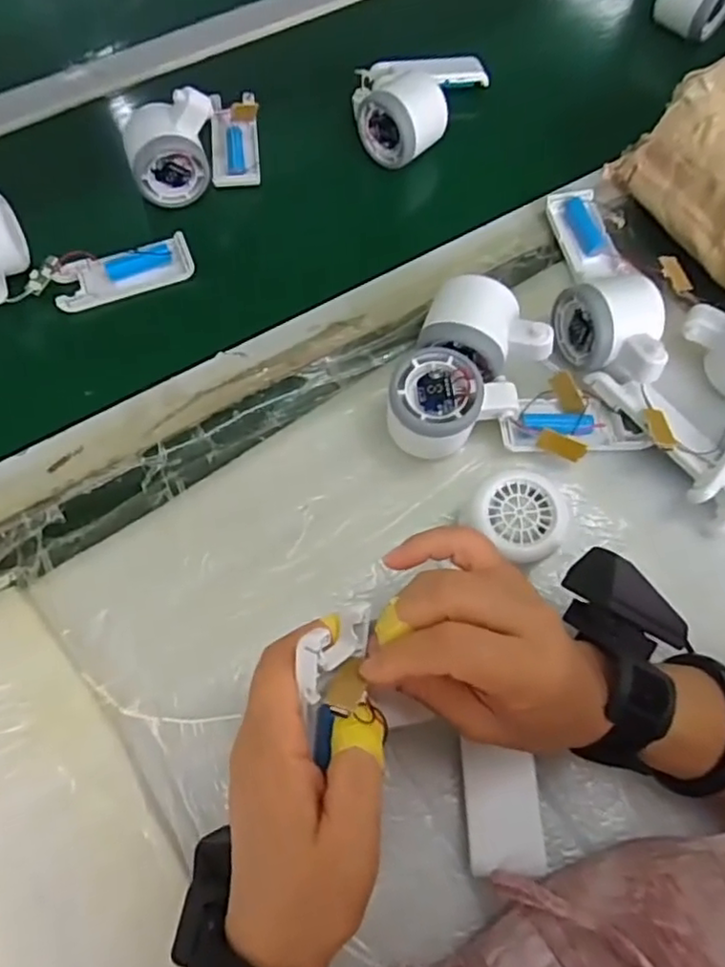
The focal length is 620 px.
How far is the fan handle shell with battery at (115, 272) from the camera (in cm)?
48.3
